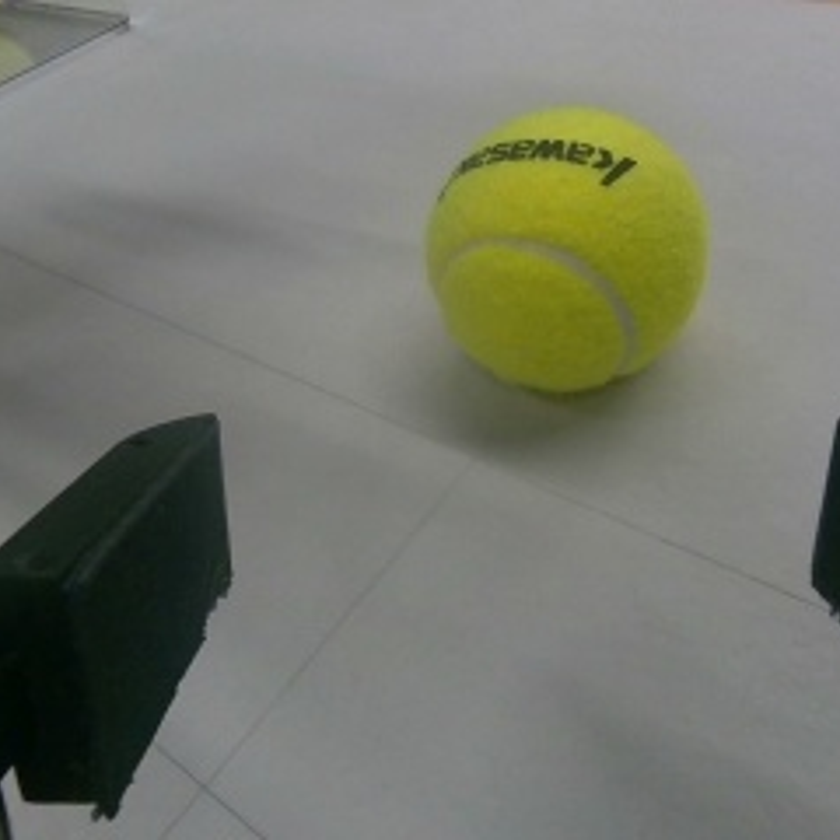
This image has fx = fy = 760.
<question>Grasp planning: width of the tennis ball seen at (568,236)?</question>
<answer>6.1 cm</answer>
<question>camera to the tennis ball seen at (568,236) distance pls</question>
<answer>15.4 cm</answer>
